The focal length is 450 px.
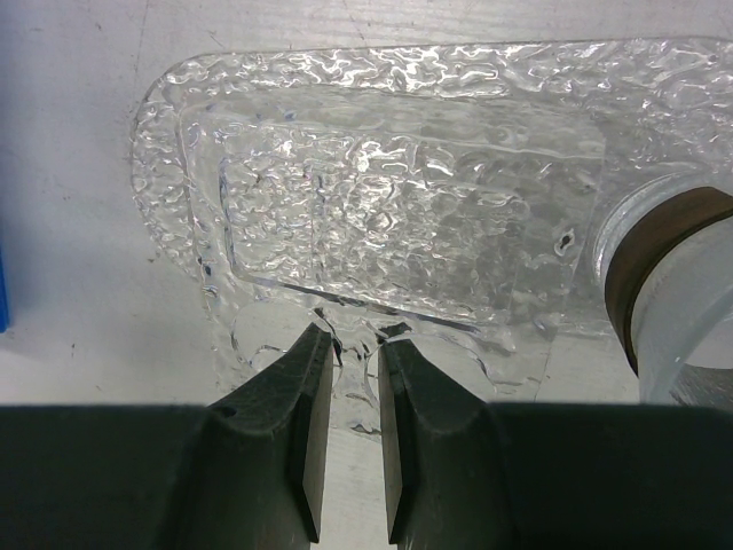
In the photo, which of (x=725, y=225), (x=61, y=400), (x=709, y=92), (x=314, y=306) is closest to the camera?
(x=725, y=225)

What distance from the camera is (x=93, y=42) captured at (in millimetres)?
212

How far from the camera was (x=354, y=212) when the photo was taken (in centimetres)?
19.7

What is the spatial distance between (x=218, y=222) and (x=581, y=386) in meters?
0.188

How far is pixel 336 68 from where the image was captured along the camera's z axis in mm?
186

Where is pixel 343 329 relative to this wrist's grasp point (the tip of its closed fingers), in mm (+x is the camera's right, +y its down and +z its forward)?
(-8, 9, 74)

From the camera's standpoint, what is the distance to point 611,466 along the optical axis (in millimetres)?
31

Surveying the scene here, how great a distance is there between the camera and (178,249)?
0.784ft

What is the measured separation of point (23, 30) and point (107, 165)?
7.3 cm

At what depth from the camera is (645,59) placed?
0.516ft

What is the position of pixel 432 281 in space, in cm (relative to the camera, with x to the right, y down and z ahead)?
(3.0, 0.4, 20.1)

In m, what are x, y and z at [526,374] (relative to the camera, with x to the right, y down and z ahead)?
(0.075, 0.047, 0.209)

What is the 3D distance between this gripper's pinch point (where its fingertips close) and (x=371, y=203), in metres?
0.066

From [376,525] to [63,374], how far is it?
0.229 metres

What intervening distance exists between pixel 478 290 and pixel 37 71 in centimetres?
24.3

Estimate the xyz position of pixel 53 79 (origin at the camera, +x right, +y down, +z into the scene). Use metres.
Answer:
(-0.157, -0.098, 0.225)

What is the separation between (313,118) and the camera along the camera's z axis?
191mm

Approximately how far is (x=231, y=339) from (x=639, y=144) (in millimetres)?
212

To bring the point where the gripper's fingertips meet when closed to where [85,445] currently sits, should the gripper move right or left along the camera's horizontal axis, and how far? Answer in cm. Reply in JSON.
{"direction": "left", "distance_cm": 1.7}

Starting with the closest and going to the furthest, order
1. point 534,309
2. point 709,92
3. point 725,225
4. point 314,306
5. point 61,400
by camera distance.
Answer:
1. point 725,225
2. point 709,92
3. point 534,309
4. point 314,306
5. point 61,400

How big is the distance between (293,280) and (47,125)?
0.157m

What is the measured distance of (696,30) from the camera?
0.151 meters

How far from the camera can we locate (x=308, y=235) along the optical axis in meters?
0.208

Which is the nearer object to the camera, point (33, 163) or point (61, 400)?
point (33, 163)

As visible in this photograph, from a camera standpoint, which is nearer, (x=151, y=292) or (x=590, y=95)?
(x=590, y=95)

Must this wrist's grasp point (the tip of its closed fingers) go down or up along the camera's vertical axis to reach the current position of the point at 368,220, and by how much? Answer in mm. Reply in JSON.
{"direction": "up", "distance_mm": 42}

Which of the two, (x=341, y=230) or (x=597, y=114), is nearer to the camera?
(x=597, y=114)
